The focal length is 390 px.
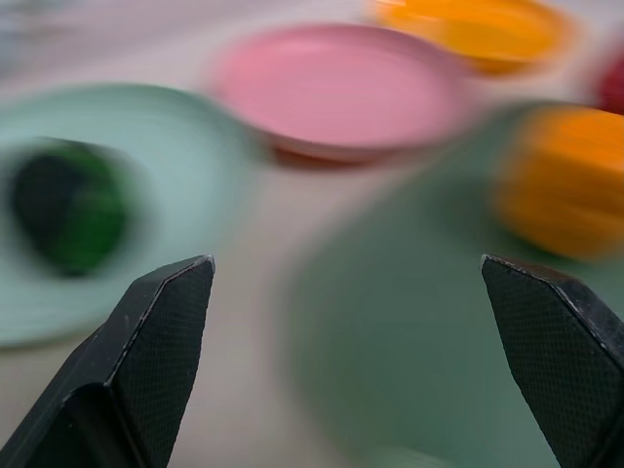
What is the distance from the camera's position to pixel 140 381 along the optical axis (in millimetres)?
63

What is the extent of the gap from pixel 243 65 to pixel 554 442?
0.317 m

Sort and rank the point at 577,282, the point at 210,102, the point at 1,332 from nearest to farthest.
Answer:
the point at 577,282
the point at 1,332
the point at 210,102

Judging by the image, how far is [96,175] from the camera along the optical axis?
0.549ft

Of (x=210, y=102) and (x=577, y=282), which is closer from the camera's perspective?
(x=577, y=282)

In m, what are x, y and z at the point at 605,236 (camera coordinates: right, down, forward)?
(0.131, 0.000, 0.169)

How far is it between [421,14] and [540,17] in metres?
0.127

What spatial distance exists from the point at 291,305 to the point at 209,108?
157 millimetres

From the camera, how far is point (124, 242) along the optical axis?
0.602 feet

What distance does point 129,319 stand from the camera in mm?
65

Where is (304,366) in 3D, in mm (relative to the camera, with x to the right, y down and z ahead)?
(-3, 53, 157)

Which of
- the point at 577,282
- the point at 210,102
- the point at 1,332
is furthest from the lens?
the point at 210,102

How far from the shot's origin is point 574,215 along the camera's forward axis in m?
0.168

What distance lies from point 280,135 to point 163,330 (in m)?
0.183

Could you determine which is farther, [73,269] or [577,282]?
[73,269]

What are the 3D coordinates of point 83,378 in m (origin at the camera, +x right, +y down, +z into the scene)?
(-0.034, 0.021, 0.056)

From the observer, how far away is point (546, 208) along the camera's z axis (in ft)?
0.567

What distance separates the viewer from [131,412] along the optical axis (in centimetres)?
5.9

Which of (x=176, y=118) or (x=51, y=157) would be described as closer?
(x=51, y=157)

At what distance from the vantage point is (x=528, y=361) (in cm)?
8.1

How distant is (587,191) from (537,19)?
0.352m

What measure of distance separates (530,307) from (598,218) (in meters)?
0.119

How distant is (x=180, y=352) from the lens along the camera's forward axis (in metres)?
0.078
